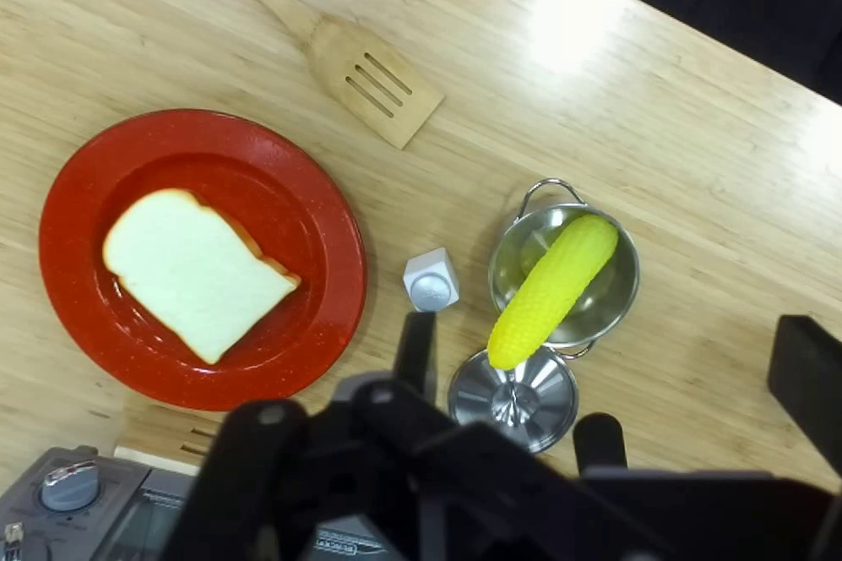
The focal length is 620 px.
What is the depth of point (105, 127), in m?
0.478
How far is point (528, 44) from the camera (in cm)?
47.7
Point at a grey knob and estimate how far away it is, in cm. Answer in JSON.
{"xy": [70, 487], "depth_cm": 44.2}
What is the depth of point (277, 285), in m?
0.503
